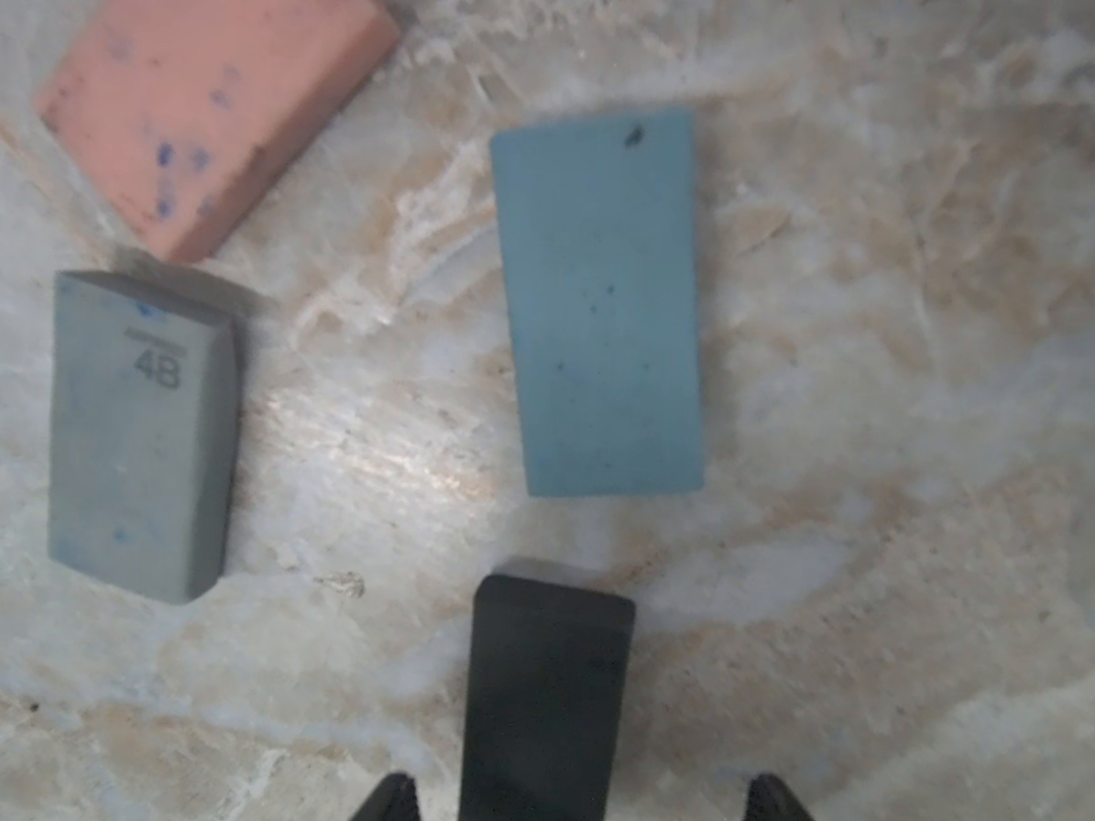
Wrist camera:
Reading the objects left to right like words in a sentence, does the blue eraser located at x=592, y=178 come after or before the pink eraser located at x=237, y=33?
after
Cutting a strip off one side of this photo to lose the blue eraser located at x=592, y=178 but keep the pink eraser located at x=237, y=33, which side should I cut, right or left?
right
If a scanner read this picture from top to bottom, which of the blue eraser located at x=592, y=178 or the pink eraser located at x=237, y=33 would get scanned last?
the blue eraser
If the photo were flipped upside down, which of the grey eraser located at x=146, y=380 or the blue eraser located at x=592, y=178 would end up nearer the bottom edge?
the blue eraser
Starting from the middle of the photo, should the arm slide left or right to touch the grey eraser located at x=146, y=380?
left
